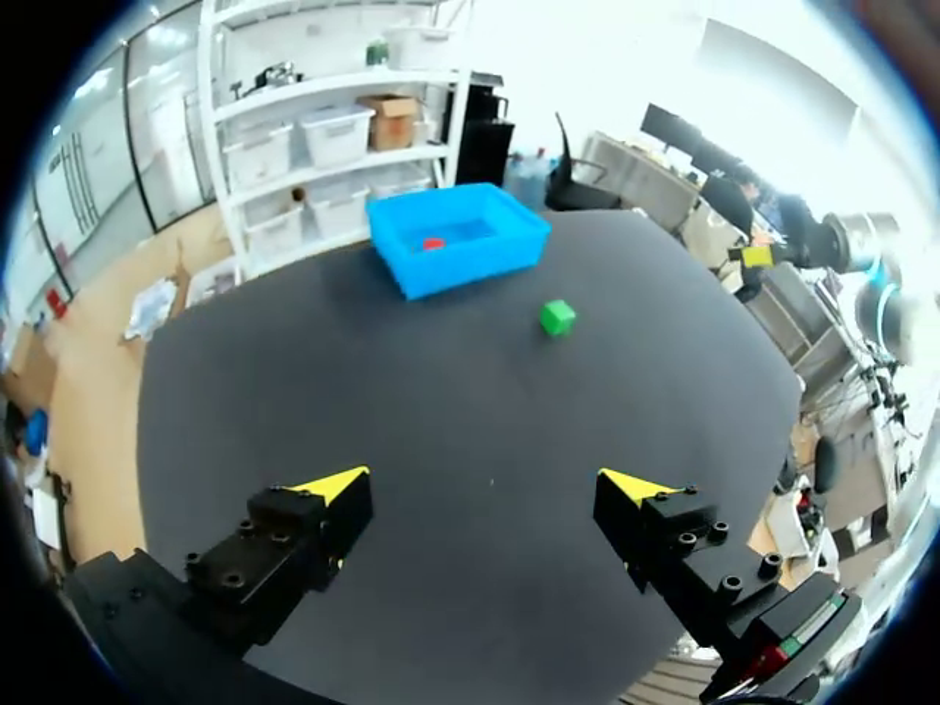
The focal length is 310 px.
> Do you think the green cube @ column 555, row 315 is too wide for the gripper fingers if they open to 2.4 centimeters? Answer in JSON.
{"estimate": true}
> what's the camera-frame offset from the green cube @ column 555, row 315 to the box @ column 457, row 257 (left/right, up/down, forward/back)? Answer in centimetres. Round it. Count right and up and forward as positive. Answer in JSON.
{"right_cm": -12, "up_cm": 7, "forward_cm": 0}
